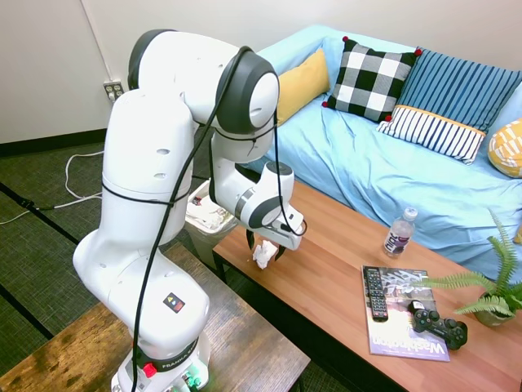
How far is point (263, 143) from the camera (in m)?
0.571
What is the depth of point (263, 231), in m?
0.936
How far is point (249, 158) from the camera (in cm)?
59.7
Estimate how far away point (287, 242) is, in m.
0.911
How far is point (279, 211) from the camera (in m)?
0.786
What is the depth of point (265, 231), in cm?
93.1
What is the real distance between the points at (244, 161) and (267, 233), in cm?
37.0
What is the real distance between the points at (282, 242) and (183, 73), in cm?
61.5
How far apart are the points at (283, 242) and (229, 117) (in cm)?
58.2
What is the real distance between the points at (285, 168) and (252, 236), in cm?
29.0
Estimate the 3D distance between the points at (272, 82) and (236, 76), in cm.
4.7
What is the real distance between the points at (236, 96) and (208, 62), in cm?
5.9
